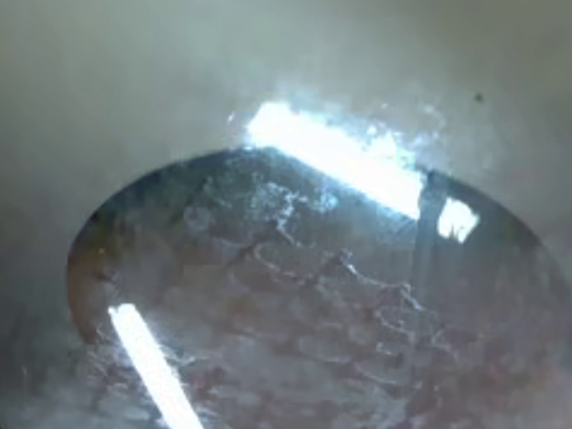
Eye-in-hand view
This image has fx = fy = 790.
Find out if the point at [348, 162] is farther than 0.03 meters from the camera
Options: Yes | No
Yes
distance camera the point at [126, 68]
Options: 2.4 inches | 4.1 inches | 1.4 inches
2.4 inches
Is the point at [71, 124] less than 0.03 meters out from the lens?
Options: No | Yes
No
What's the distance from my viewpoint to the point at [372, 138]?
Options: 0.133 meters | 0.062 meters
0.062 meters
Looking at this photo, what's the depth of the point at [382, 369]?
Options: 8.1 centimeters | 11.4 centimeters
8.1 centimeters
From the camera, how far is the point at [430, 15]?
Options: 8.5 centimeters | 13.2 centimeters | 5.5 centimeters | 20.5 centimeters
5.5 centimeters
